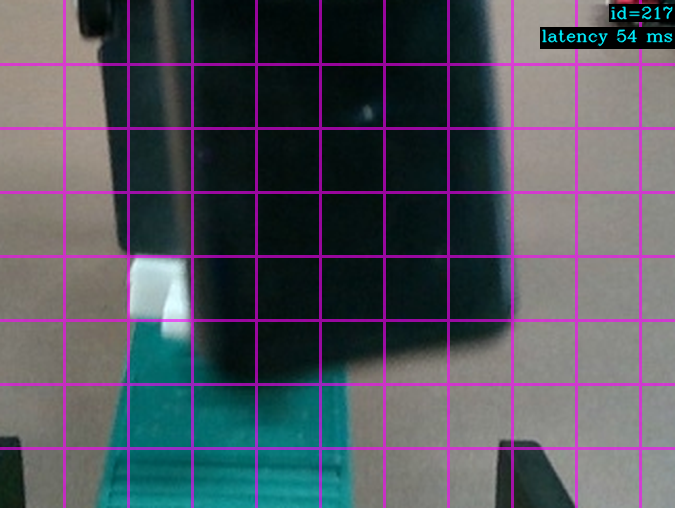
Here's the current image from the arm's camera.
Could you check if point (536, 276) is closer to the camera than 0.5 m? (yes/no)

Yes.

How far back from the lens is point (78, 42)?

0.300 m.

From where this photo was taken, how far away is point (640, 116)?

0.292 m.

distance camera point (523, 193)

0.254 m.

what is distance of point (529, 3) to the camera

0.354 m.

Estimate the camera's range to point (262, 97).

0.072 m.

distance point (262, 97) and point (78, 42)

0.255 m.

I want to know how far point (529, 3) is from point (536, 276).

0.175 m.

